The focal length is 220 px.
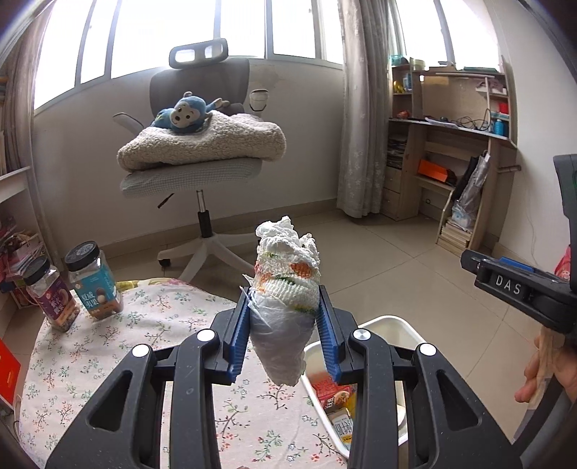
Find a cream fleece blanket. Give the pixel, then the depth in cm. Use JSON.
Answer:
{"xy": [205, 144], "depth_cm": 55.4}

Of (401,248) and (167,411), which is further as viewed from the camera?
(401,248)

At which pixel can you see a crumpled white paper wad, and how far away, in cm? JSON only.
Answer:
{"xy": [284, 288], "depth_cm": 10.1}

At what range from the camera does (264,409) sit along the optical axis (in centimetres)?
23.9

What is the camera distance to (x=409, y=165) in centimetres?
127.4

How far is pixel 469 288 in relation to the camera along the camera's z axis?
2.466 feet

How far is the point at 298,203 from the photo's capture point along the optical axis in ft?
4.95

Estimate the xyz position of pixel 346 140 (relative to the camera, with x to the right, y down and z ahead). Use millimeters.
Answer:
(386, -616, 1255)

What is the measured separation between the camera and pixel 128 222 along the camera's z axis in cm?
108.7

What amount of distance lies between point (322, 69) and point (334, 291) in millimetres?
1384

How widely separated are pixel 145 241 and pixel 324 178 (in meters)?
1.26

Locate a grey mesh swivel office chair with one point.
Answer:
(202, 180)

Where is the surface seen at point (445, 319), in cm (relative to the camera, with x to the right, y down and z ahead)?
(61.5, 30.4, 64.0)

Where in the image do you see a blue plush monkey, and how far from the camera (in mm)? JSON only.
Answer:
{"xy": [184, 113], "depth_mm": 555}

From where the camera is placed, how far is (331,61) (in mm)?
1153

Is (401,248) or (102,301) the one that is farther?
(401,248)

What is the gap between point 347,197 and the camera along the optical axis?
1367 millimetres

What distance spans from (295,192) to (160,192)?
1010mm

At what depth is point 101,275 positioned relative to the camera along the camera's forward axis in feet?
1.12

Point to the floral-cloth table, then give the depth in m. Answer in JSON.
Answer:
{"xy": [144, 324], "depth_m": 0.359}

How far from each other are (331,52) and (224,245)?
58.59 inches
